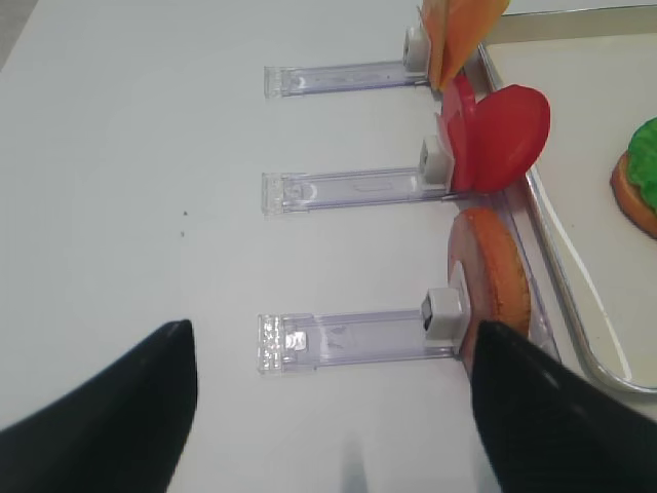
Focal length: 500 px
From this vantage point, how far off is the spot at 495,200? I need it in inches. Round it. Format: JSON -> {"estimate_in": 15}
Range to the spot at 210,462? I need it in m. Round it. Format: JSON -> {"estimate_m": 0.30}
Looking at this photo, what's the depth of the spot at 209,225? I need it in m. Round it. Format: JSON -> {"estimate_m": 0.40}
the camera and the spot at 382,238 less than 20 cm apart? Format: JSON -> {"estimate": false}
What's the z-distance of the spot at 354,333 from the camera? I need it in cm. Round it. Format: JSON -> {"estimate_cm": 34}
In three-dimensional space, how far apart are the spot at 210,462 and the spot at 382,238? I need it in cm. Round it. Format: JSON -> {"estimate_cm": 19}
